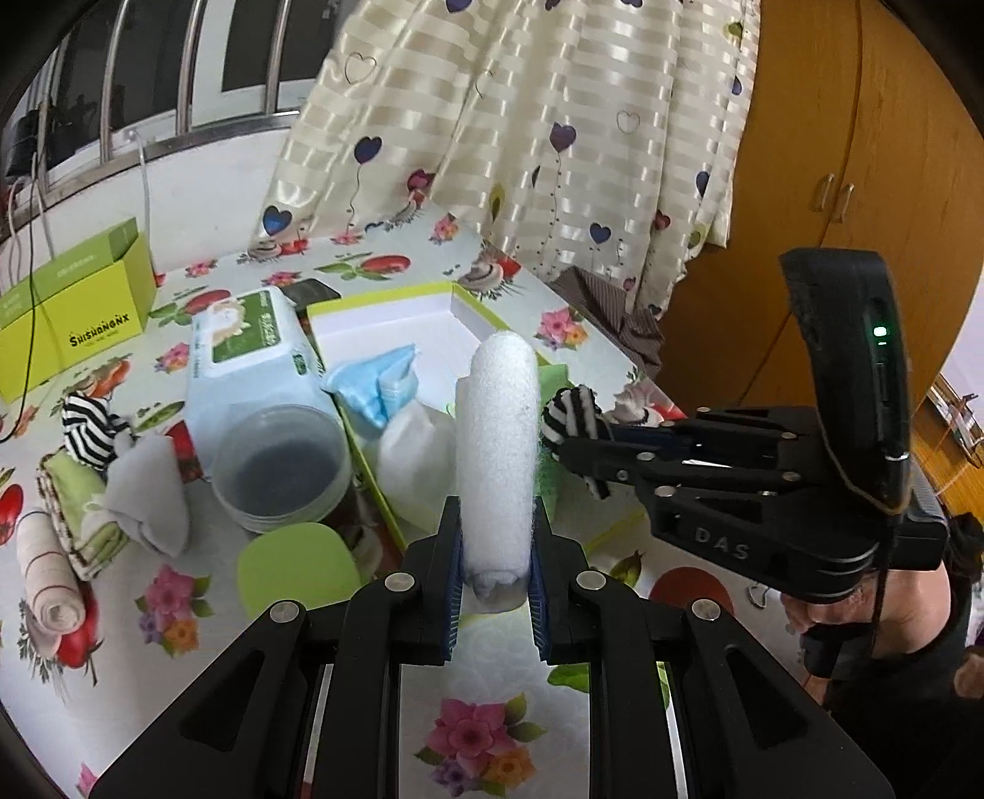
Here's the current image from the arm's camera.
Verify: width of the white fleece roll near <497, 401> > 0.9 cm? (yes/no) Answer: Yes
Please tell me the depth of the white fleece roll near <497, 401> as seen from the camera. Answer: Approx. 97 mm
